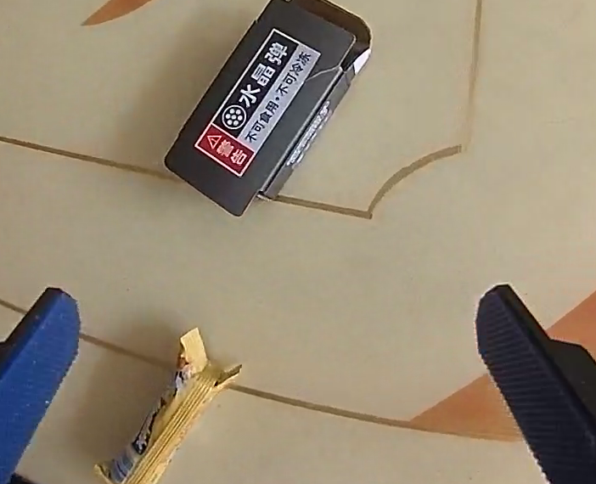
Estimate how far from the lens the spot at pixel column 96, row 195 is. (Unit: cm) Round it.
Around 28 centimeters.

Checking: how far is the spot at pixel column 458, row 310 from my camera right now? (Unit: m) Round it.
It's roughly 0.25 meters from the lens.

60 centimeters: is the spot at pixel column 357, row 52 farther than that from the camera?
Nope.

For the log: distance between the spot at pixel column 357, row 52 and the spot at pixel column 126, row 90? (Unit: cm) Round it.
roughly 14 centimeters

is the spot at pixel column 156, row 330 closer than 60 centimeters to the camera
Yep.

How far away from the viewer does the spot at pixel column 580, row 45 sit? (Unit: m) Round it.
Approximately 0.24 meters.

